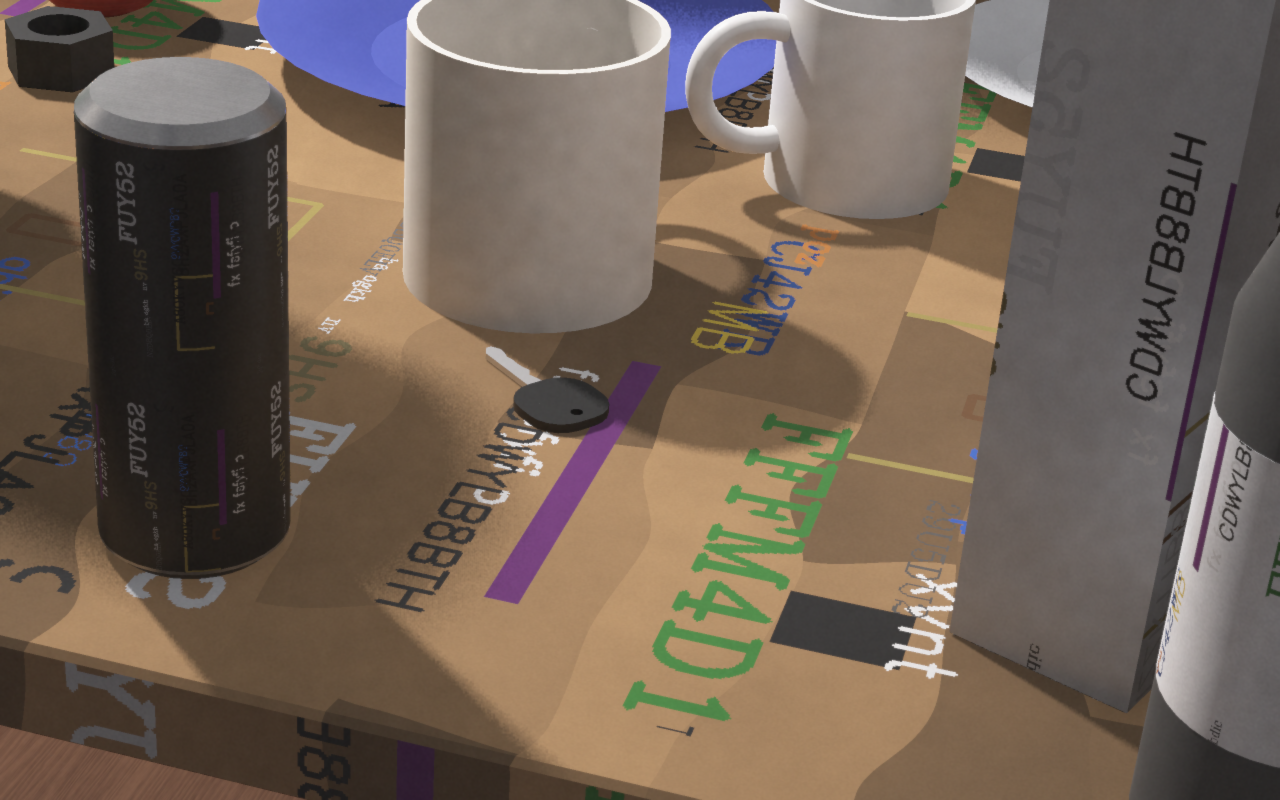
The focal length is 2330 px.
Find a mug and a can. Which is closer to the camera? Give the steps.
Mug: pixel (849, 101), depth ≈ 85.0 cm
Can: pixel (186, 312), depth ≈ 59.2 cm
Compare the depths: 59.2 < 85.0
Closer: can
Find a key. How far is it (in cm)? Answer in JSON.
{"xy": [552, 398], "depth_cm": 73.1}
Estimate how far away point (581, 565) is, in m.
0.655
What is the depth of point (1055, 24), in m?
0.550
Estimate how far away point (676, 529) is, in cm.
67.5
